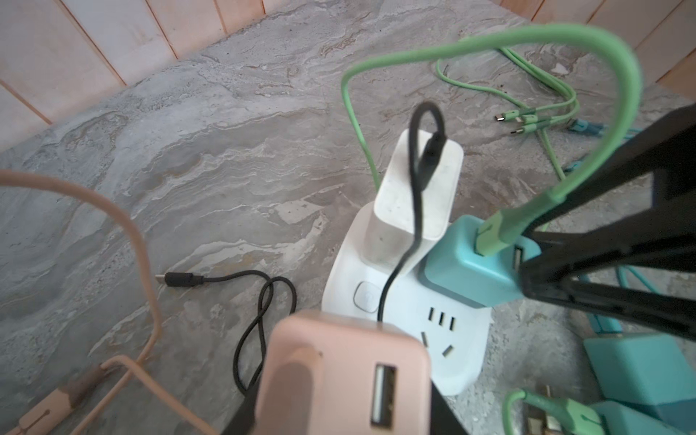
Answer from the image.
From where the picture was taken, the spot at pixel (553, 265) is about 3.7 inches away.
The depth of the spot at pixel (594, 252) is 3.4 inches.
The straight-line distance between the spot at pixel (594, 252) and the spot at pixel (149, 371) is 9.1 inches.
